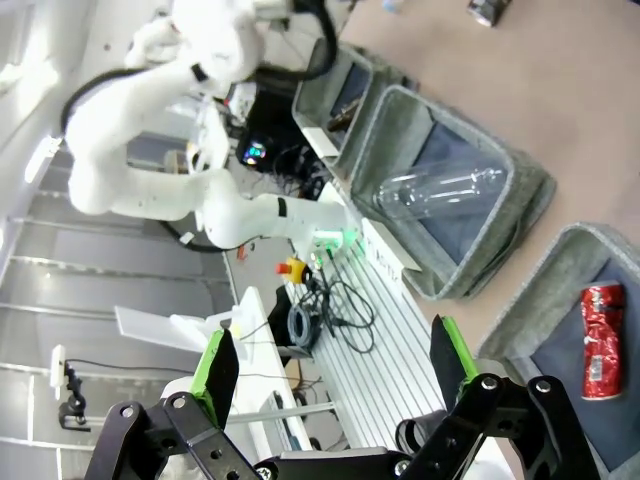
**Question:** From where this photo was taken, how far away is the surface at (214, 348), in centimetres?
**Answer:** 12.4cm.

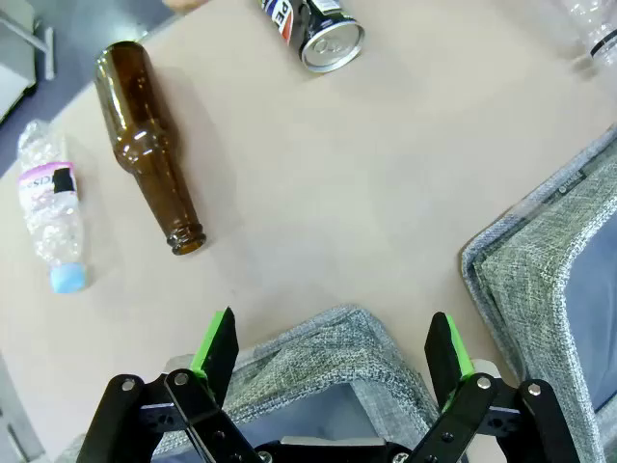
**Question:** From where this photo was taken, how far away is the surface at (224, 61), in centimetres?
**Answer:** 27.0cm.

